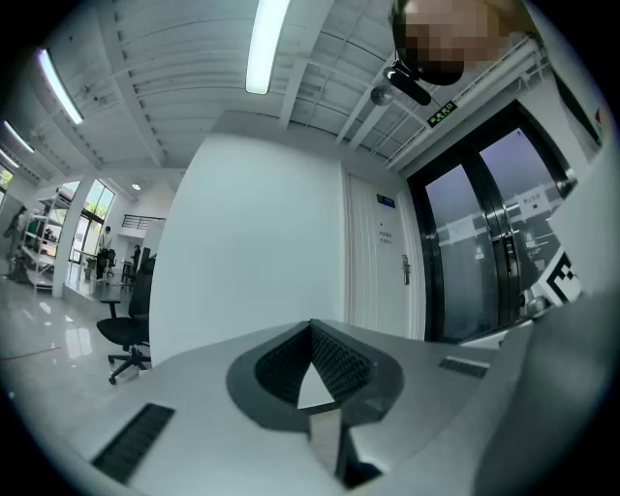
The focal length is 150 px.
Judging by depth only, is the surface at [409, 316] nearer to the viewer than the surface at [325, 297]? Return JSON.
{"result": false}
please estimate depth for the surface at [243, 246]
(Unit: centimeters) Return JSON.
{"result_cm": 99.9}
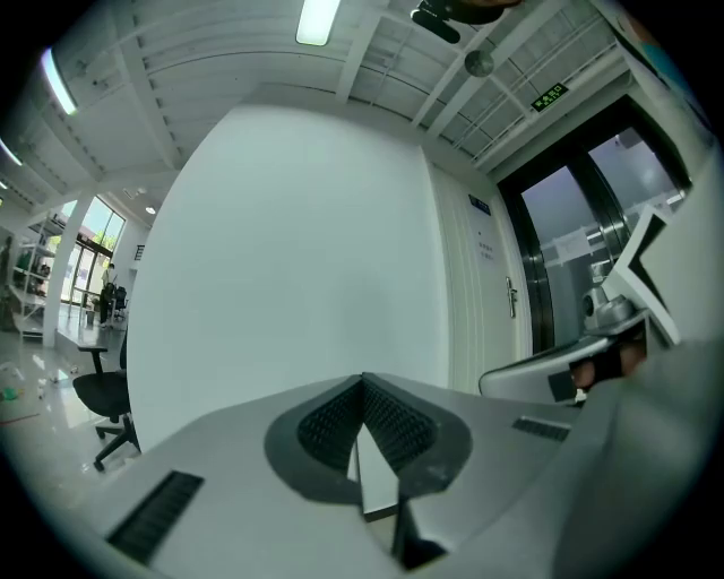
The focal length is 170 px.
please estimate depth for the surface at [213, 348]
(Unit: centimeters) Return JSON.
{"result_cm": 46.3}
